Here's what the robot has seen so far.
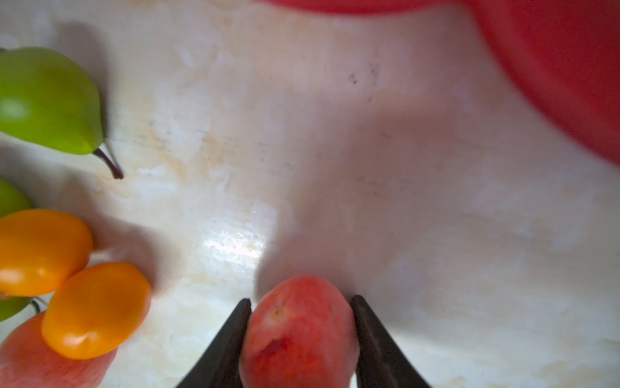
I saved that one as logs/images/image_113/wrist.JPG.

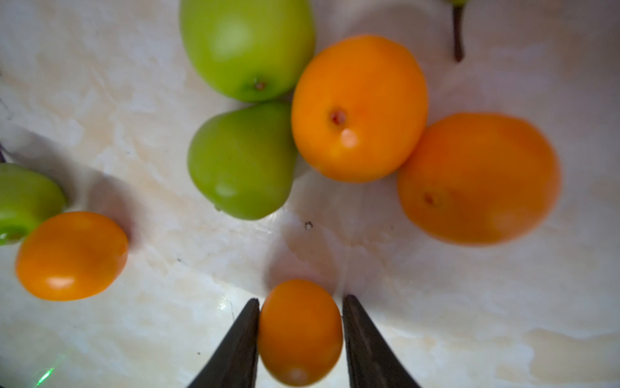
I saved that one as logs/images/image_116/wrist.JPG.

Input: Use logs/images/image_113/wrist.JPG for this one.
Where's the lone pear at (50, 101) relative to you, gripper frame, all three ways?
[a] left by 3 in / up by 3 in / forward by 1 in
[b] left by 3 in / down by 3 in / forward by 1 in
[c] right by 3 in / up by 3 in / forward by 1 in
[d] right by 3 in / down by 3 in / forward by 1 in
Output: a
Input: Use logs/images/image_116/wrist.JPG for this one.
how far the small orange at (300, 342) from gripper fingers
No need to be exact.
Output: 1 in
